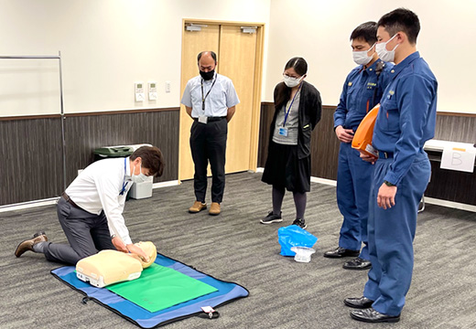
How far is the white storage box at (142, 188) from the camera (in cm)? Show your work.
Opposite edges: (129, 191), (152, 191)
Physical size ≈ 23.5 cm
Size in the image = 152 − 129 = 23 px
Focal length ≈ 550 px
Distance = focal length × physical size ÷ size in the image = 550 × 23.5 ÷ 23 = 562.0 cm
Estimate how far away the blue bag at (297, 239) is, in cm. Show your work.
Opposite edges: (278, 239), (317, 239)
Physical size ≈ 29.0 cm
Size in the image = 317 − 278 = 39 px
Distance = focal length × physical size ÷ size in the image = 550 × 29.0 ÷ 39 = 409.0 cm
